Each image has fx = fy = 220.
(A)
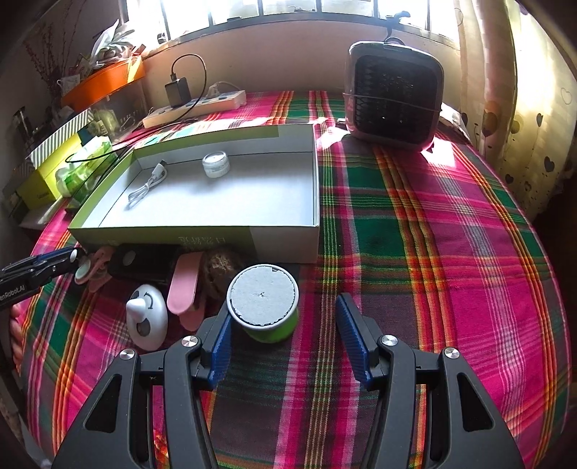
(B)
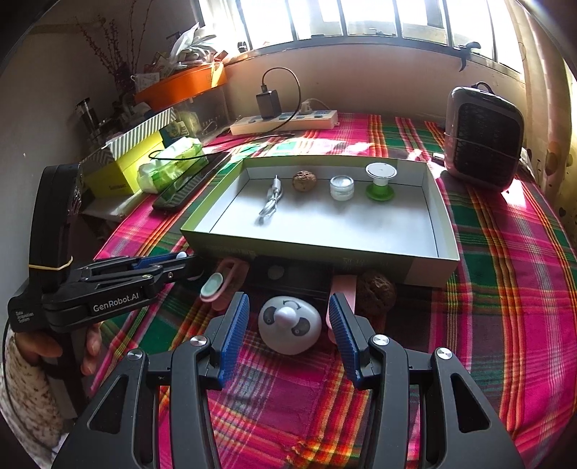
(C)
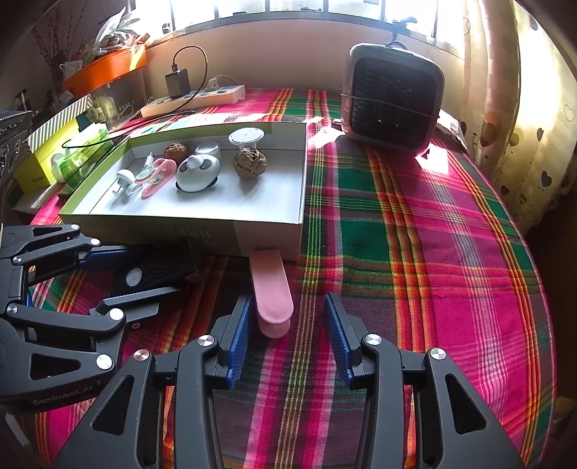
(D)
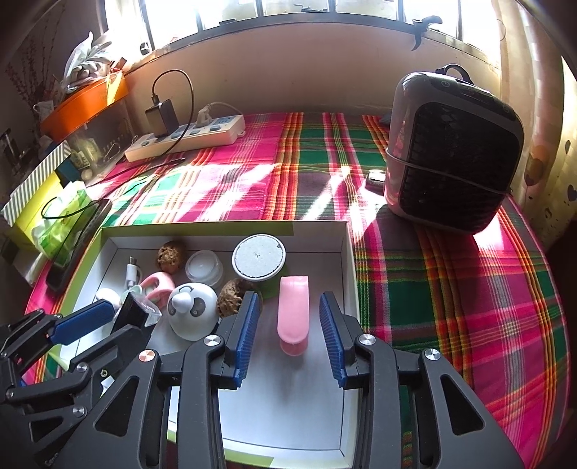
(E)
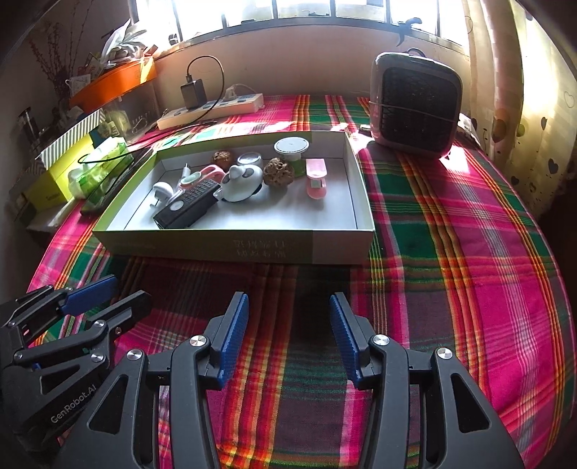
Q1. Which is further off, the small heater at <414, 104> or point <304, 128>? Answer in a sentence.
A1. Of the small heater at <414, 104> and point <304, 128>, the more remote from the camera is point <304, 128>.

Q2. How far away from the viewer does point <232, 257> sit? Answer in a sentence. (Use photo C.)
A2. As far as I can tell, point <232, 257> is 14.7 centimeters from the camera.

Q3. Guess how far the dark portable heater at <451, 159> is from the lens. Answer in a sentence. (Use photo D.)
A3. The depth at the dark portable heater at <451, 159> is 11.7 centimeters.

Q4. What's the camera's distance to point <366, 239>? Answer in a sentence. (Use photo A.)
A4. As far as I can tell, point <366, 239> is 15.3 centimeters from the camera.

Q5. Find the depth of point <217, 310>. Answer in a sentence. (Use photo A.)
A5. Looking through the camera, point <217, 310> is about 12.8 centimeters away.

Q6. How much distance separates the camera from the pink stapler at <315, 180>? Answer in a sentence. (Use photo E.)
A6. From the lens, the pink stapler at <315, 180> is about 17.9 centimeters away.

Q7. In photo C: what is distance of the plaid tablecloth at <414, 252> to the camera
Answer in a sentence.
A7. The plaid tablecloth at <414, 252> lies at roughly 14.8 centimeters from the camera.

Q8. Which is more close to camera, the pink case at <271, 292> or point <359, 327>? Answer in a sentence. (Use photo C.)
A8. Of the pink case at <271, 292> and point <359, 327>, the one in front from the camera's view is point <359, 327>.

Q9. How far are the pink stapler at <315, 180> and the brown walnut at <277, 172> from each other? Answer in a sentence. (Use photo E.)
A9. distance from the pink stapler at <315, 180> to the brown walnut at <277, 172> is roughly 3.6 centimeters

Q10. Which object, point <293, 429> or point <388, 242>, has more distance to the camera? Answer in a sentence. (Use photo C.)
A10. In terms of distance to the camera, between point <293, 429> and point <388, 242> the larger belongs to point <388, 242>.

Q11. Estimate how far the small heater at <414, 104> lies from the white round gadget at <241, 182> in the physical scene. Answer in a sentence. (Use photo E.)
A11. distance from the white round gadget at <241, 182> to the small heater at <414, 104> is roughly 21.4 centimeters

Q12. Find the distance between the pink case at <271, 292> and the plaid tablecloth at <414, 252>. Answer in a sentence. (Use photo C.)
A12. Between the pink case at <271, 292> and the plaid tablecloth at <414, 252>, the distance is 11.3 centimeters.

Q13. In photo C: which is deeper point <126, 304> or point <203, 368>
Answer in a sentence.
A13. Of point <126, 304> and point <203, 368>, the more distant from the viewpoint is point <126, 304>.

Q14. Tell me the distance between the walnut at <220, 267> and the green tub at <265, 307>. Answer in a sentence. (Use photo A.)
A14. In the real scene, the walnut at <220, 267> and the green tub at <265, 307> are separated by 3.7 centimeters, point to point.

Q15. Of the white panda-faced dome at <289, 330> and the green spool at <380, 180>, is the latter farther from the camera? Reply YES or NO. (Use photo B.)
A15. YES

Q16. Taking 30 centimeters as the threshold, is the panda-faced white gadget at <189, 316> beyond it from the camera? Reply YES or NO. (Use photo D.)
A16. NO

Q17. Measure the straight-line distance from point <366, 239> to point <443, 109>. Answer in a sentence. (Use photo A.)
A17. The distance from point <366, 239> to point <443, 109> is 35.0 centimeters.

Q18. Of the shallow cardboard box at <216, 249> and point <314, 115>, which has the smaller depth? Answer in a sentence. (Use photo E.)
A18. Looking at the shallow cardboard box at <216, 249> and point <314, 115>, the camera sits closer to the shallow cardboard box at <216, 249>.

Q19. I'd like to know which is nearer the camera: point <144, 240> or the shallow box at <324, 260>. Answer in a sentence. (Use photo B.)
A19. In the depth comparison of point <144, 240> and the shallow box at <324, 260>, the closer one is the shallow box at <324, 260>.

